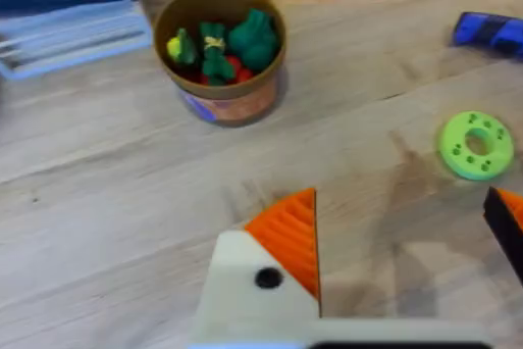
> Check whether the bright green disc at <475, 166> measures more than 5 centimetres from side to side. Reply YES or NO.
YES
